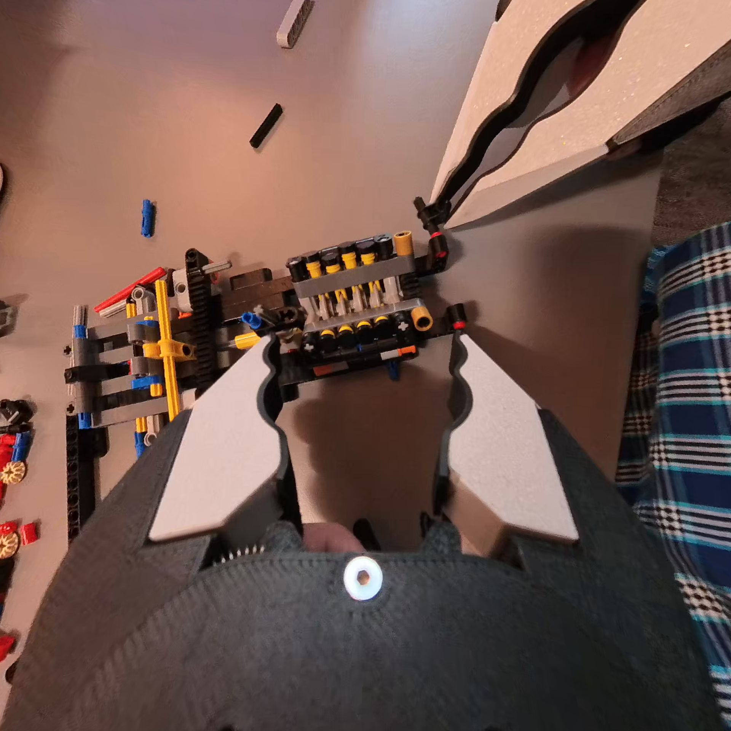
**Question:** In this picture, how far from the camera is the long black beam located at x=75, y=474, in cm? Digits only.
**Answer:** 16.1

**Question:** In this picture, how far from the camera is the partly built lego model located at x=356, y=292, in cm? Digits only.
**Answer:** 13.6

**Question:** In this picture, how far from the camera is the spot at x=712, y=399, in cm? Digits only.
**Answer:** 9.2

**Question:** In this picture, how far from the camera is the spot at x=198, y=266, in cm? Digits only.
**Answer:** 15.7

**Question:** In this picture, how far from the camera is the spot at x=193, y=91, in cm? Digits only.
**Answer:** 21.1

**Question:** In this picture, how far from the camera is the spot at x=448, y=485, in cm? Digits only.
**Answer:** 7.0

